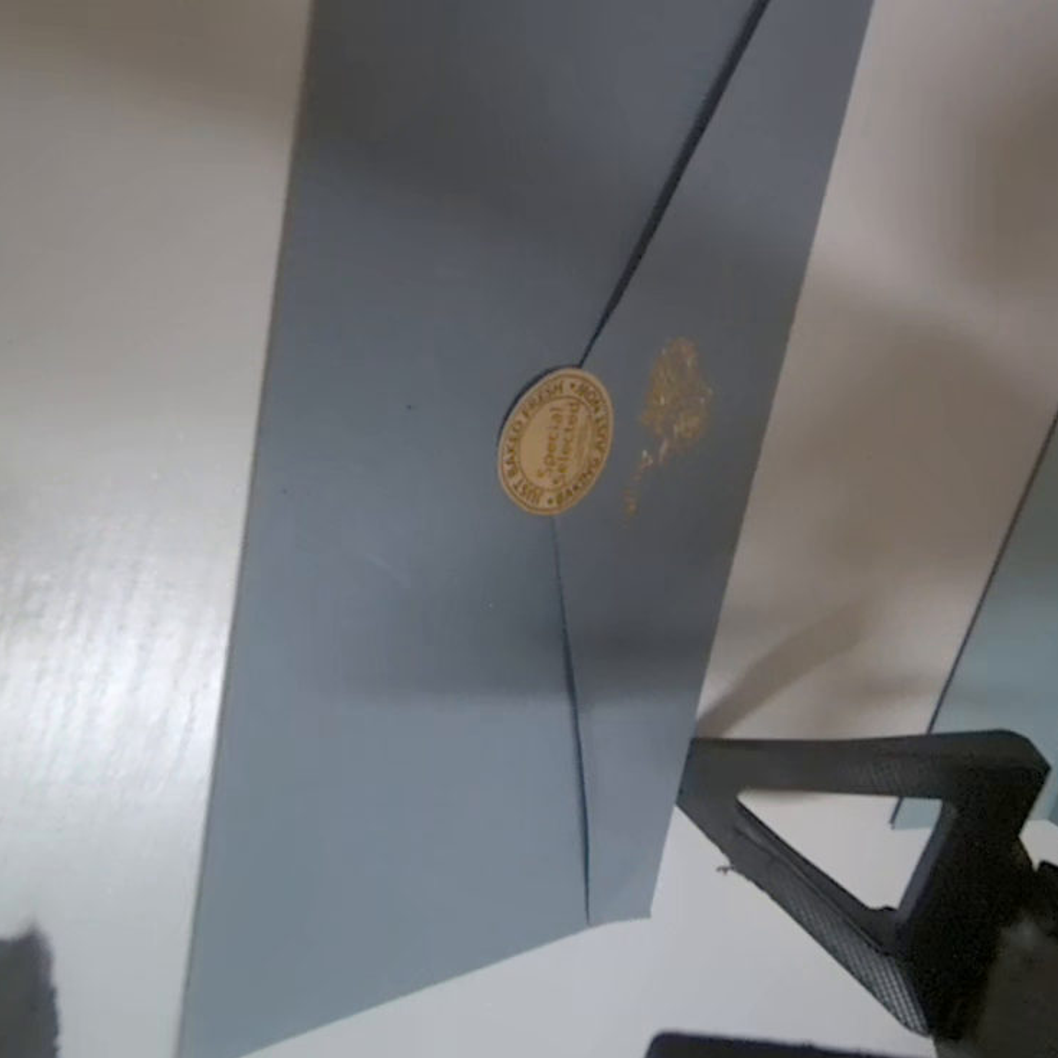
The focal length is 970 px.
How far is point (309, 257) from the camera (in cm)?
13.6
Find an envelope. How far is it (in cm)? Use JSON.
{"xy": [538, 333], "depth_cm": 16.3}
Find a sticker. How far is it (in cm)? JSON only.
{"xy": [557, 443], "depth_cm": 17.3}
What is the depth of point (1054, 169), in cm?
23.8
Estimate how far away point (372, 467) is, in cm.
15.2
